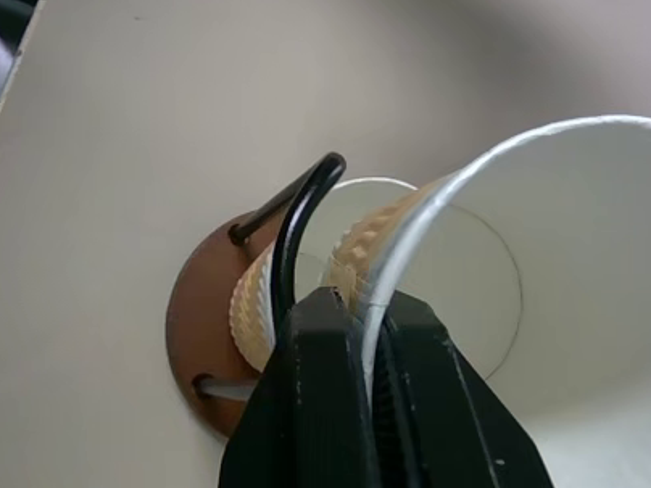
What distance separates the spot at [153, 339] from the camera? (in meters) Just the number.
0.257
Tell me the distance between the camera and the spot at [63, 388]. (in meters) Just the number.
0.240
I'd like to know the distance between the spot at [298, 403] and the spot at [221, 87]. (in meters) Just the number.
0.244
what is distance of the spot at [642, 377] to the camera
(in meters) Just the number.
0.119
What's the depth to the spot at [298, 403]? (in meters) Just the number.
0.064
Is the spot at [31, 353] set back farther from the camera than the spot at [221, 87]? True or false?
False.
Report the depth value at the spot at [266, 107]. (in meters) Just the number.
0.294
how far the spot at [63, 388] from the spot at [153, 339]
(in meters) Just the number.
0.039
